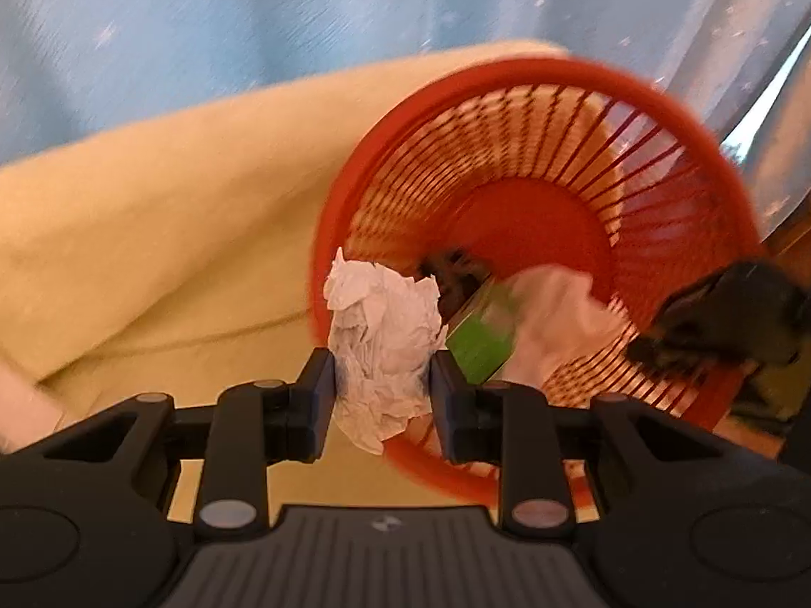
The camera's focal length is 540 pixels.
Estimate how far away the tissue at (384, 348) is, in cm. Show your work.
Real size ≈ 3.0 cm
Edge pixels: (333, 353), (443, 344)
Size in the image = √((443 - 333)² + (353 - 344)²) = 110 px
Distance = focal length × real size / size in the image = 540 × 3.0 / 110 = 14.7 cm
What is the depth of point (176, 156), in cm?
27.6
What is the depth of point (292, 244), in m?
0.354
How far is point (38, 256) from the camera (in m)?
0.258
